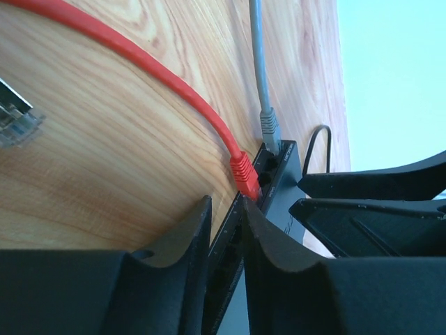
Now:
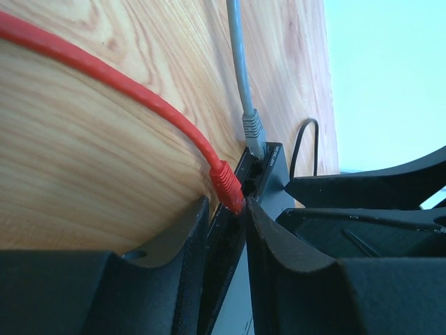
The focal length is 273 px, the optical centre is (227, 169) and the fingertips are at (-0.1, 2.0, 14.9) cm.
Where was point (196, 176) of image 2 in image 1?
[218, 165]
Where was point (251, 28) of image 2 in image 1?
[270, 36]
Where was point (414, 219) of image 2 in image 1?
[419, 208]
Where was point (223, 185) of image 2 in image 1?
[241, 174]
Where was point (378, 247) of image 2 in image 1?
[386, 236]
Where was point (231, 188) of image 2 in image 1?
[249, 177]
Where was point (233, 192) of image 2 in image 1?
[250, 181]
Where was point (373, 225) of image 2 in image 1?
[381, 214]
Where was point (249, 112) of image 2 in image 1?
[267, 110]
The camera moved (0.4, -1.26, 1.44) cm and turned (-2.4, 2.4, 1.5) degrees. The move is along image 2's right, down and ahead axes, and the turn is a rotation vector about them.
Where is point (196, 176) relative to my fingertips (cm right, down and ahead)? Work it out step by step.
In image 1: (218, 165)
Lens distortion: small
Without the rotation = (218, 165) rotated by (2.4, -2.4, -1.5) degrees = (206, 154)
Shift in y = 154 - 176 = -22 px
Pixels from centre = 154 - 169 = -15 px
Depth = (focal length * move down - pixels from centre * move ahead) / shift = (273 * (-1.26) - (-15) * 1.44) / (-22) = (-343.98 - (-21.6)) / (-22) = -322.38 / (-22) = 14.7 cm
Right of the camera = (x - centre x) * depth / focal length = (196 - 227) * 14.7 / 273 = -1.7 cm
Down from the camera = (y - centre y) * depth / focal length = (176 - 169) * 14.7 / 273 = 0.4 cm
From the fingertips = (right, down, depth) - fingertips = (-1.7, 0.4, 14.7) - (-0.1, 2.0, 14.9) = (-1.6, -1.6, -0.2) cm
If I closed now, would that point be between the fingertips? maybe
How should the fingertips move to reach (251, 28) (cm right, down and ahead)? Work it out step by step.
In image 1: (270, 36)
Lens distortion: small
Without the rotation = (270, 36) rotated by (2.4, -2.4, -1.5) degrees = (255, 21)
Shift in y = 21 - 28 = -7 px, too small to triangulate
Depth by eye: about 18.4 cm
Right of the camera = (x - centre x) * depth / focal length = (251 - 227) * 18.4 / 273 = 1.6 cm
Down from the camera = (y - centre y) * depth / focal length = (28 - 169) * 18.4 / 273 = -9.5 cm
From the fingertips = (right, down, depth) - fingertips = (1.6, -9.5, 18.4) - (-0.1, 2.0, 14.9) = (1.7, -11.5, 3.5) cm
If I closed now, would that point be between the fingertips? no
